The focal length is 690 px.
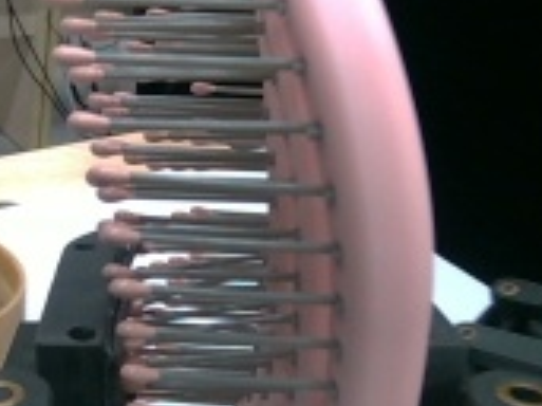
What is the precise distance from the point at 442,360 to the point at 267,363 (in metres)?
0.020

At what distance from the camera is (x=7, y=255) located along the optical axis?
0.920 ft

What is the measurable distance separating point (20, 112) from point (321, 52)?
1777 mm

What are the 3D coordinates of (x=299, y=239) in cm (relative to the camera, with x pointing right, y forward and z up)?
(0.3, 7.8, -0.4)

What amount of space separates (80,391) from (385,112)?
0.046 meters

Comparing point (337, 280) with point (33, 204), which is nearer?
point (337, 280)

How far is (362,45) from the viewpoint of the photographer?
69mm

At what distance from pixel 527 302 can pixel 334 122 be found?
6.73 inches

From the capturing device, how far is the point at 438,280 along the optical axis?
1.662 feet

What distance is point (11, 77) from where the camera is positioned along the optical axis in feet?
5.578

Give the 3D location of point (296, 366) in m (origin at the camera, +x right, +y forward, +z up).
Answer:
(0.003, 0.081, -0.019)

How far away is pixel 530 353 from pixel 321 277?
139 millimetres

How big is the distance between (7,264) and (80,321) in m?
0.216

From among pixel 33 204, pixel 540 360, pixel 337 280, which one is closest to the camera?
pixel 337 280

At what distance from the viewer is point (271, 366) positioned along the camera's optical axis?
85 mm

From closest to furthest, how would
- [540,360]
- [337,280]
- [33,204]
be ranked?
[337,280]
[540,360]
[33,204]

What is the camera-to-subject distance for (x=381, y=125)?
0.225 ft

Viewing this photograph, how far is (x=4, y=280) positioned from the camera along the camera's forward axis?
0.281m

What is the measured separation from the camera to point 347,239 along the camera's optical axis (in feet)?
0.229

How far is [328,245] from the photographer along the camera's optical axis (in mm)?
73

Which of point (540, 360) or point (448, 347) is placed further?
point (540, 360)

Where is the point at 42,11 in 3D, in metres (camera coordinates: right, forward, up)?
(-0.527, 1.553, 0.445)
